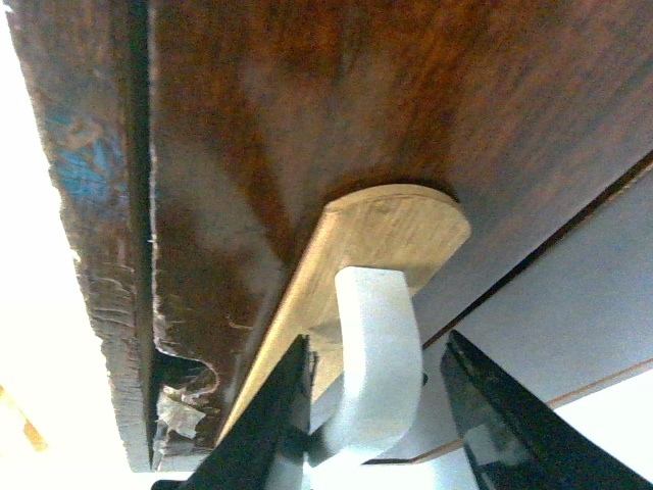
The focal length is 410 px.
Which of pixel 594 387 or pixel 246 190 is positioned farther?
pixel 594 387

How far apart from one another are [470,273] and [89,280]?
83 mm

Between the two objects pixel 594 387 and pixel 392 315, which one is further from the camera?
pixel 594 387

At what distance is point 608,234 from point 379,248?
5.3cm

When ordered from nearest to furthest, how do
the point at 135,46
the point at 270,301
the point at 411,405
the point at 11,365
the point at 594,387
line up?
the point at 135,46
the point at 411,405
the point at 270,301
the point at 11,365
the point at 594,387

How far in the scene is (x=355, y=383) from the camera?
7.2cm

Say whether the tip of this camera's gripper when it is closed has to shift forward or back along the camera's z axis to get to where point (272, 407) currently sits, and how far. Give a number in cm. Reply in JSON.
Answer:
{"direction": "back", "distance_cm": 2.5}

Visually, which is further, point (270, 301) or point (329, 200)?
point (270, 301)

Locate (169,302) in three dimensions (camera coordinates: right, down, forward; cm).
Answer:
(-3.5, 1.2, 9.1)

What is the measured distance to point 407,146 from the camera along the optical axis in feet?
0.202

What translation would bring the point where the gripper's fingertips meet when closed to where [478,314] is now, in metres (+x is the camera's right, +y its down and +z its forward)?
(0.033, -0.005, 0.011)

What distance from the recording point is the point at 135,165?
63 millimetres

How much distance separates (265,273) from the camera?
0.084 m

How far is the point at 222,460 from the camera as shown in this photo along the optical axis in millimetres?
62

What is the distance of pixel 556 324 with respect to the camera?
0.124 metres

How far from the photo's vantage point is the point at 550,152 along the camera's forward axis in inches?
2.59

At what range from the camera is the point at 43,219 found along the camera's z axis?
78 millimetres

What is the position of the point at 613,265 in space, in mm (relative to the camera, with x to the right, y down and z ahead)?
(70, 4, 98)

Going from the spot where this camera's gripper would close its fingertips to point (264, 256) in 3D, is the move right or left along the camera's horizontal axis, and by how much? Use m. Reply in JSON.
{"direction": "left", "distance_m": 0.020}

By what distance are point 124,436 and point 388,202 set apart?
0.606 ft

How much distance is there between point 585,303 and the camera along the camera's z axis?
0.115 m

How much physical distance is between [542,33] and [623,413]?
202 millimetres

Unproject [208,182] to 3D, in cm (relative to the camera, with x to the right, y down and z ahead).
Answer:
(-1.9, -1.1, 6.4)

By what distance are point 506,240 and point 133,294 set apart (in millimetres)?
81

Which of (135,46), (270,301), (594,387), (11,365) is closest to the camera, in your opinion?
(135,46)

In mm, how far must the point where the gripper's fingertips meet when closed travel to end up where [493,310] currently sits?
39
